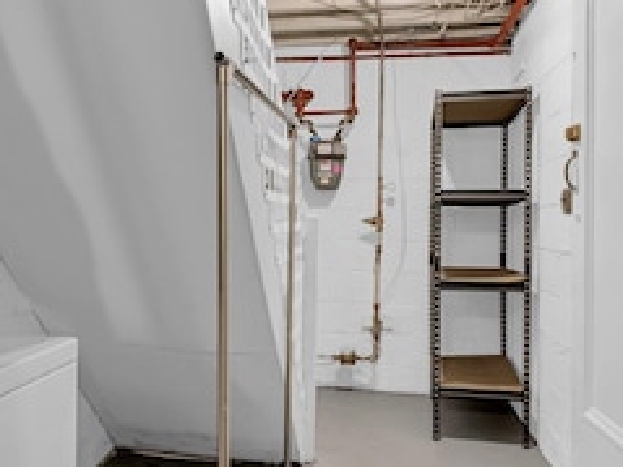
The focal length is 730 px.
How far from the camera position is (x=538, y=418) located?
3327 millimetres

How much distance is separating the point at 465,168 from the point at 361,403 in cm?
137

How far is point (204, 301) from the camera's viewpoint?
6.68 ft

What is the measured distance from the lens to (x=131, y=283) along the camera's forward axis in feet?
6.59

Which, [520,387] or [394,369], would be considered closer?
[520,387]

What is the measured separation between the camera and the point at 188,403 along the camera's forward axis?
2487 mm

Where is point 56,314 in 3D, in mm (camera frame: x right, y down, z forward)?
(-790, 248, 2150)

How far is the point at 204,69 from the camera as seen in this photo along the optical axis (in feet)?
4.81

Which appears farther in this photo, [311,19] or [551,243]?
[311,19]

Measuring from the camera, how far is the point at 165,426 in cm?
265

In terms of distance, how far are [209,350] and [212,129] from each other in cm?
86

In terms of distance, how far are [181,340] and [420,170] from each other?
2.31 metres

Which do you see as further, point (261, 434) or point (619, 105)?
point (261, 434)

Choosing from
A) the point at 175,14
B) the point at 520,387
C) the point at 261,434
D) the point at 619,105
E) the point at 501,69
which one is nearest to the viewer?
the point at 175,14

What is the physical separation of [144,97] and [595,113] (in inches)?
52.7

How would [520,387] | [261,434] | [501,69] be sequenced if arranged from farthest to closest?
[501,69]
[520,387]
[261,434]

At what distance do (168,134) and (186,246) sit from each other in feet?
1.23

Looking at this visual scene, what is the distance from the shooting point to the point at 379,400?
13.2 ft

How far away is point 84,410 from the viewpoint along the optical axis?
2.55 m

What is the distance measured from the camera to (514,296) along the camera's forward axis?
400 centimetres

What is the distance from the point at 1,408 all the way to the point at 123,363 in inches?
66.5

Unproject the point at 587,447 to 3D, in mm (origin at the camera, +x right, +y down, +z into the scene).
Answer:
(764, 610, 2224)

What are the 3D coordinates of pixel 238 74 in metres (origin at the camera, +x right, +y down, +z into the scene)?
(-0.16, -0.33, 1.50)
